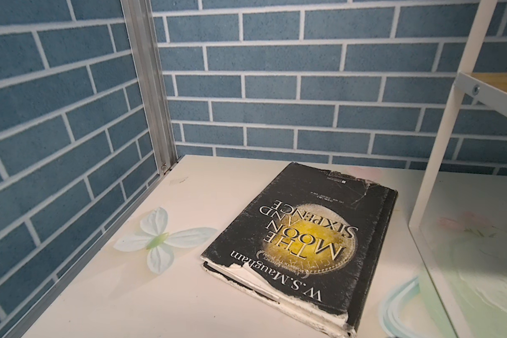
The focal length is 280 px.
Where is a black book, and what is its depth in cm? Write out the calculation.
Pixel: (295, 252)
Endpoints: (230, 224), (375, 267)
Size in pixels = sqrt((375 - 230)**2 + (267 - 224)**2) = 151 px
Physical size ~ 15.3 cm
Depth = focal length * physical size / size in pixels = 280 * 15.3 / 151 = 28.4 cm
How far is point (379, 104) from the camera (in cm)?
43.4
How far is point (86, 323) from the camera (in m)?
0.25
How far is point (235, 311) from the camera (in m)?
0.25
